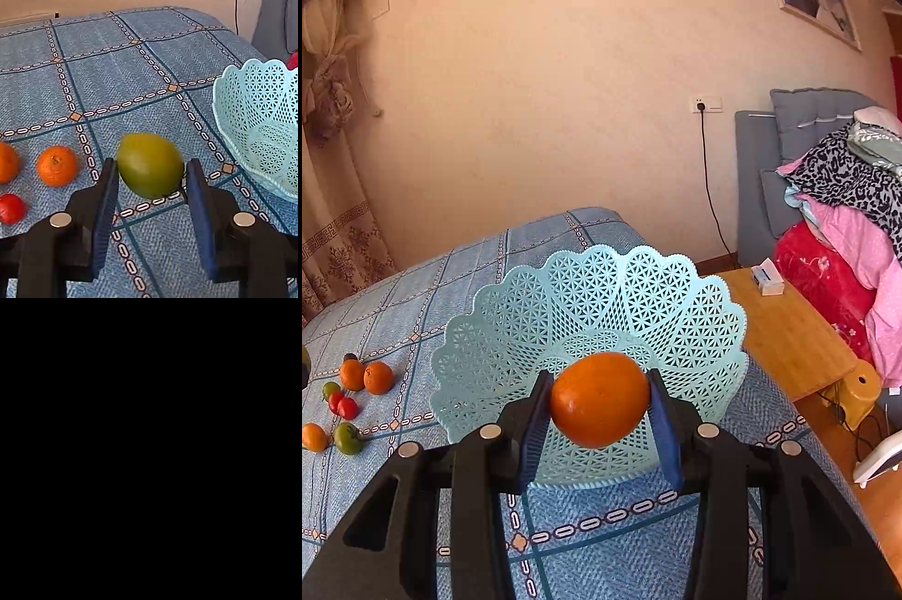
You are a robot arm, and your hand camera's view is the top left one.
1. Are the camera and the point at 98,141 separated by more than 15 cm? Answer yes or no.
Yes.
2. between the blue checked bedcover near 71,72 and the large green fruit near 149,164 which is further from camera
blue checked bedcover
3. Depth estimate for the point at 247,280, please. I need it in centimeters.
5.9
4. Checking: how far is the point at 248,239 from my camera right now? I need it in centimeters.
7.2
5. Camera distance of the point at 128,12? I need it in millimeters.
510
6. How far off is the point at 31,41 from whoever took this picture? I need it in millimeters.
420
